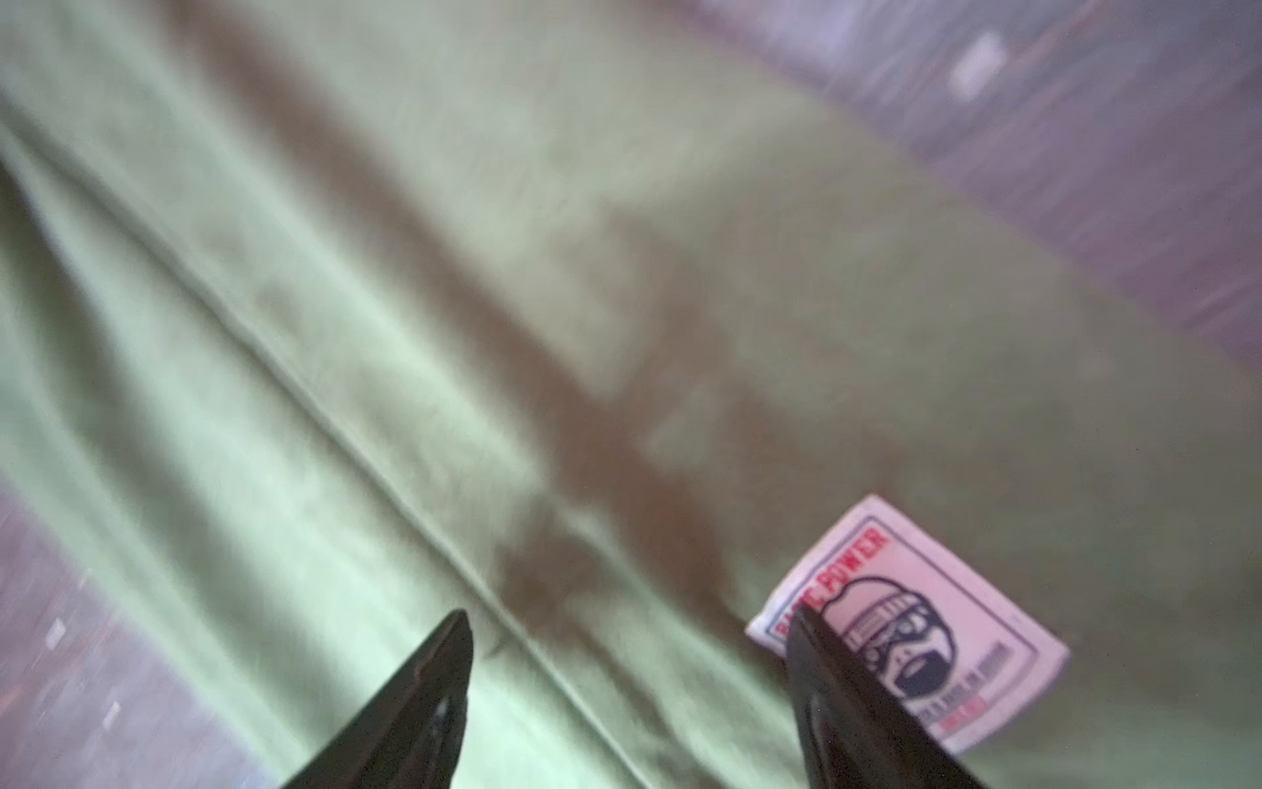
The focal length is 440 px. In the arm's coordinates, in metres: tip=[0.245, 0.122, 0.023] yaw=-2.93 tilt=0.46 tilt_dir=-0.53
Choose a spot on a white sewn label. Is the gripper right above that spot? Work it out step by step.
White sewn label: at (944, 639)
Spot straight below the gripper: (639, 596)
Offset right in the image ≈ 0.063 m
Offset up in the image ≈ 0.003 m
Image right, in the arm's axes = (cos(yaw), sin(yaw)) = (cos(-2.93), sin(-2.93)) = (-0.978, -0.210)
Image up, in the arm's axes = (-sin(yaw), cos(yaw)) = (0.210, -0.978)
Move = offset right × image right + offset up × image up = 0.063 × (-0.978, -0.210) + 0.003 × (0.210, -0.978) = (-0.061, -0.016) m
New position = tip + move = (0.245, 0.122) + (-0.061, -0.016) = (0.184, 0.106) m
Distance to move = √((-0.061)² + (-0.016)²) = 0.063 m
Lined up (within 0.02 m)? 0.063 ≥ 0.02, so no
